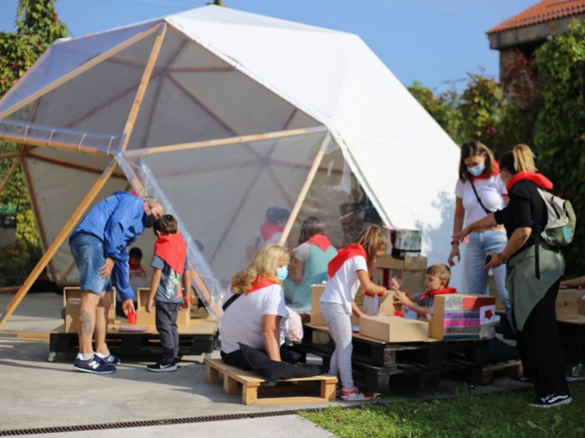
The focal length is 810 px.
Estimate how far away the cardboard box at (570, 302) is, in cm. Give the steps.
Endpoints: (568, 288), (568, 319)
True size ~ 27.7 cm
Size in the image = 319 - 288 = 31 px
Depth = focal length * true size / size in the image = 810 * 27.7 / 31 = 723.8 cm
